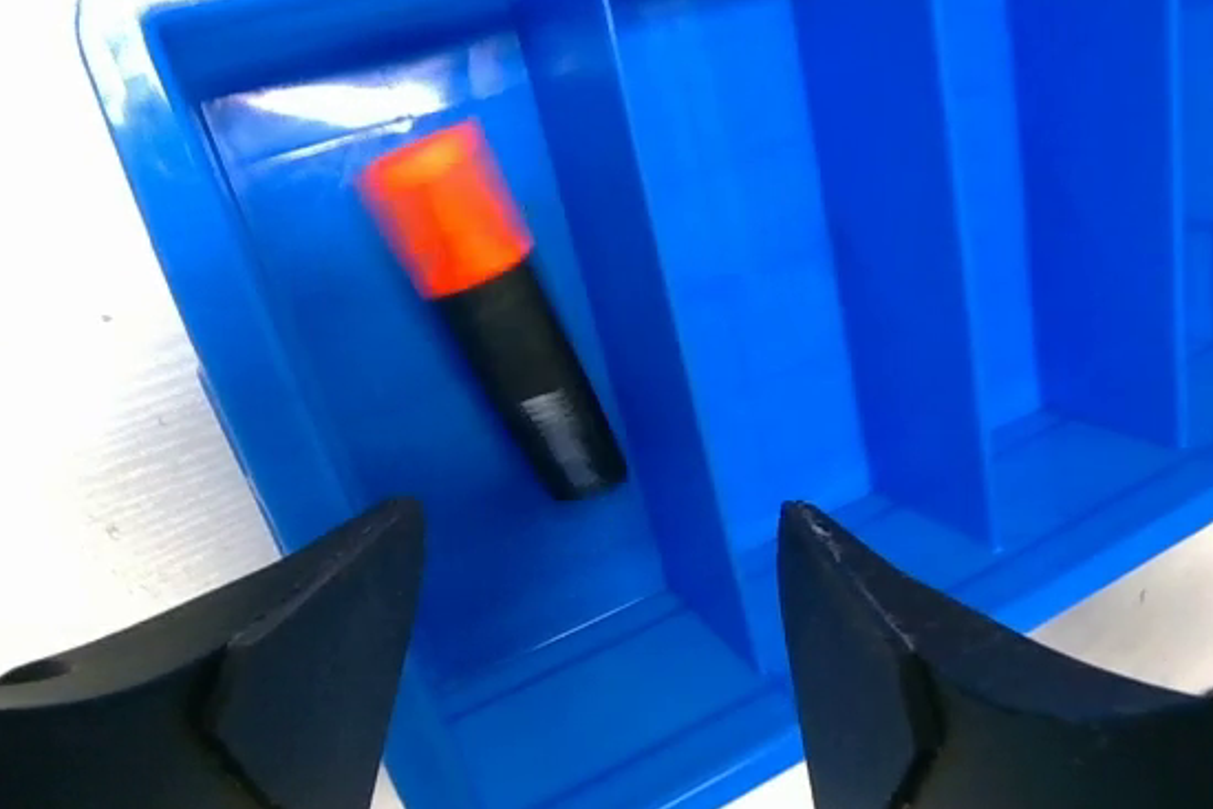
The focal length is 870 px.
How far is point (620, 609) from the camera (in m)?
0.276
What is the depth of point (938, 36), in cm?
20.6
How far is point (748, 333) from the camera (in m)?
0.271
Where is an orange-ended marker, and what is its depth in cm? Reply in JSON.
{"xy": [435, 192], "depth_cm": 20.2}
